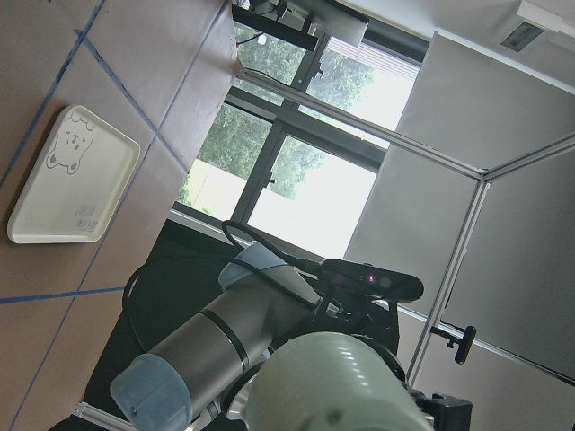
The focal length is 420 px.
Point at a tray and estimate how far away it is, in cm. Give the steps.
Location: (68, 199)
Endpoints: (48, 243), (105, 122)
Size in the image = √((105 − 48)² + (243 − 122)²) = 134 px
Physical size ≈ 22.5 cm
Distance from the camera = focal length × physical size / size in the image = 420 × 22.5 / 134 = 70.5 cm
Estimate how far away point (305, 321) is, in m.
0.43
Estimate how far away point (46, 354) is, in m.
0.89
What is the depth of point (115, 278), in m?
1.11
